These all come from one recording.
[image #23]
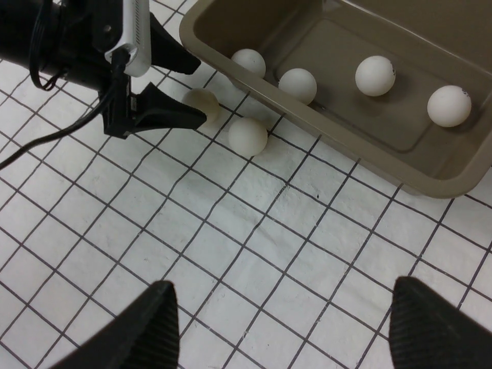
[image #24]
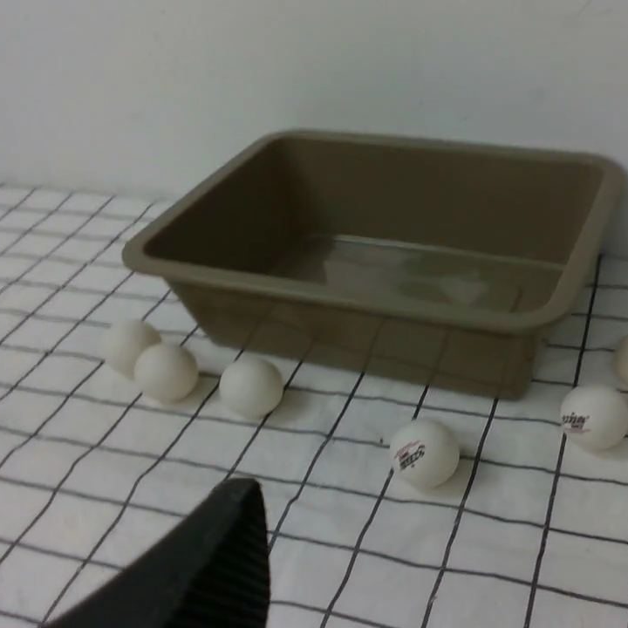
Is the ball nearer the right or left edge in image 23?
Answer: right
